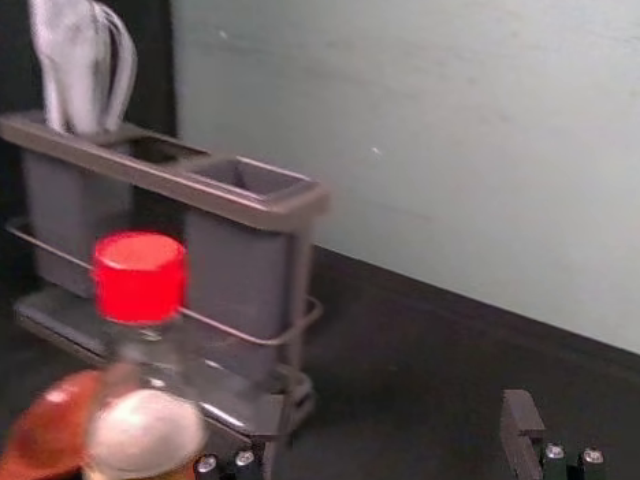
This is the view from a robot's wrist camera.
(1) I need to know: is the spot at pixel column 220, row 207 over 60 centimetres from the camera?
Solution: no
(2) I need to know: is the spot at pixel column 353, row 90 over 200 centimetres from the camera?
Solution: no
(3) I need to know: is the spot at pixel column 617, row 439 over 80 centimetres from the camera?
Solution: no
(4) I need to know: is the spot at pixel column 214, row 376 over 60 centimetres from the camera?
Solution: no
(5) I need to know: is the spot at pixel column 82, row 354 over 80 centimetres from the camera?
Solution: no
